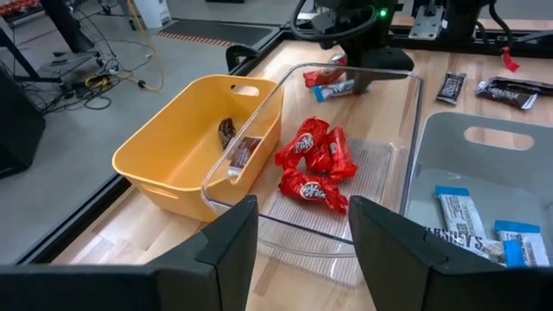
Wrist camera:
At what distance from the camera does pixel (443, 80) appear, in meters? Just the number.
0.474
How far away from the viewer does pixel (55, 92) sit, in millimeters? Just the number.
2638
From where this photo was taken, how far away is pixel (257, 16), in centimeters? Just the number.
352.5
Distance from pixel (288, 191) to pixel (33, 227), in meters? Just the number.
1.803
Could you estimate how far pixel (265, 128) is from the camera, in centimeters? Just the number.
39.5
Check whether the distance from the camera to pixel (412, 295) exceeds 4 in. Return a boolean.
false
